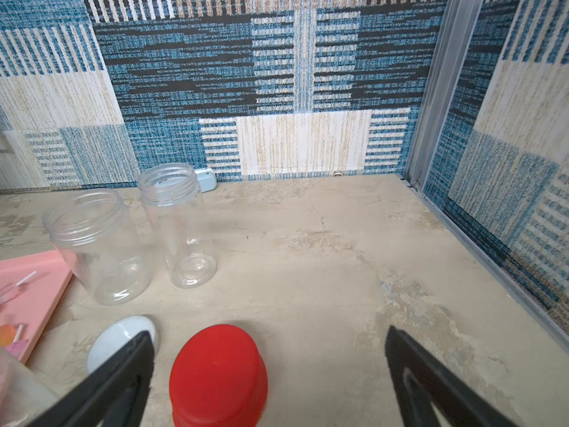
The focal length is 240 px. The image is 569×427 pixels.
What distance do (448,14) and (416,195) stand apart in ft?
0.854

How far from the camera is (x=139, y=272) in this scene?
0.256 metres

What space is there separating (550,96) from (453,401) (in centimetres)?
35.6

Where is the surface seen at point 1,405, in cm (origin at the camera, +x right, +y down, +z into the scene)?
(-21.7, 13.7, 17.2)

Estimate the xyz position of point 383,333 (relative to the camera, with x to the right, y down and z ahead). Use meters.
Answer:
(0.090, 0.103, 0.228)

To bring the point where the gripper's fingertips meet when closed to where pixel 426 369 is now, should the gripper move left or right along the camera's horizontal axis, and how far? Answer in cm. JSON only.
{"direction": "right", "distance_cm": 4.9}

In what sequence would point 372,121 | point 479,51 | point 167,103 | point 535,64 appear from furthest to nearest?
point 372,121 → point 167,103 → point 479,51 → point 535,64

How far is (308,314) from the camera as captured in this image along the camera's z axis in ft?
0.796

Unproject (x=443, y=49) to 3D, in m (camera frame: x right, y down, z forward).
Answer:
(0.250, -0.242, 0.392)

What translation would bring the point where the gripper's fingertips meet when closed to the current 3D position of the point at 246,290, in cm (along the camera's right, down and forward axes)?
(-3.7, 3.0, 16.9)

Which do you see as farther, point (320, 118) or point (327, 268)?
point (320, 118)

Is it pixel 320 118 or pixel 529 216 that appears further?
pixel 320 118

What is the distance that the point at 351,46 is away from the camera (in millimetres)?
408

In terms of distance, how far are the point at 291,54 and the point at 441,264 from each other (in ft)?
1.220

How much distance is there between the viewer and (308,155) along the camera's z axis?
501 millimetres

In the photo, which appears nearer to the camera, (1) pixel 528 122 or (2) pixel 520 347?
(2) pixel 520 347

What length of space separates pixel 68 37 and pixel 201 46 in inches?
8.48

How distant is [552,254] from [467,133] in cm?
18.7

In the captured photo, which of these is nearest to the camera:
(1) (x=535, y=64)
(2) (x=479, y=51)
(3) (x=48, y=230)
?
(3) (x=48, y=230)

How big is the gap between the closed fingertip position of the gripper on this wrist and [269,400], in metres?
0.122

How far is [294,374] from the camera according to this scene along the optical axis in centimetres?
19.9

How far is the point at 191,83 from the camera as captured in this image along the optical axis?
0.418 m

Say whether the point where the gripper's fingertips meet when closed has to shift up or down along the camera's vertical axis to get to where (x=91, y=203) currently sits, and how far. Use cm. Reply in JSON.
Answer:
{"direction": "up", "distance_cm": 6.0}

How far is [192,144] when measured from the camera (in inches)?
18.67

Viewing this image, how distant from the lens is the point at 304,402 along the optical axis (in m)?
0.184

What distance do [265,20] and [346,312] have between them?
0.416 meters

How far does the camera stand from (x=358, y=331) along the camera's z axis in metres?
0.228
